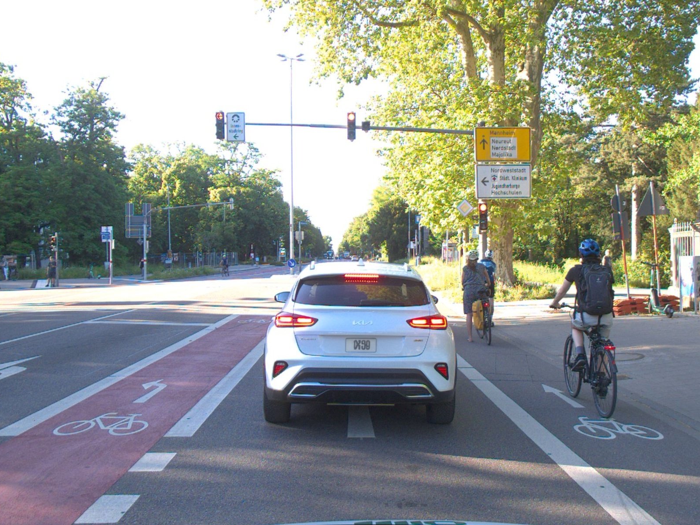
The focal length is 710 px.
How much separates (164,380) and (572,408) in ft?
16.2

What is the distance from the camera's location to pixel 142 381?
890 centimetres

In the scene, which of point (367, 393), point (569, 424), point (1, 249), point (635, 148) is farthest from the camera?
point (635, 148)

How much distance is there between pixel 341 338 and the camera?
6111 millimetres

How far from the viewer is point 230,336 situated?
14099 mm

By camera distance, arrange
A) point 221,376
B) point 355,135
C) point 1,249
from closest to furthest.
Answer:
point 221,376
point 355,135
point 1,249

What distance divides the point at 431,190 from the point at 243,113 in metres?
6.67

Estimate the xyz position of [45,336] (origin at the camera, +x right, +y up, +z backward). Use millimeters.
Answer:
(-5901, -1364, -13908)

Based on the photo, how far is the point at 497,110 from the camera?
25773mm

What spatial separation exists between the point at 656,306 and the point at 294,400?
12412mm

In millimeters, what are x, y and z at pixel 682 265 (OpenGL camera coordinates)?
(7776, -74, -16287)

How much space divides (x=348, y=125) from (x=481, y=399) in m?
15.6

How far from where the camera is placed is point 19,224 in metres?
61.7

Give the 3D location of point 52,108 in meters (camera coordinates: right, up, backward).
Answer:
(-25.87, 12.79, -62.31)

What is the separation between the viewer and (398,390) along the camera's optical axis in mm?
6009

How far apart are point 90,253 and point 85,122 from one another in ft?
36.6

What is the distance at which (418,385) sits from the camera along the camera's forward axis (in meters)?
6.08

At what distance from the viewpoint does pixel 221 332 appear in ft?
48.2

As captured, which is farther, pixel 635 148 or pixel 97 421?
pixel 635 148

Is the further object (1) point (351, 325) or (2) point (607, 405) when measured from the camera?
(2) point (607, 405)

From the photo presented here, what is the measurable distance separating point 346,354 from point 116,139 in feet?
259

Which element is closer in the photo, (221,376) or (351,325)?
(351,325)

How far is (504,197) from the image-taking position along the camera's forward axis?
22204mm
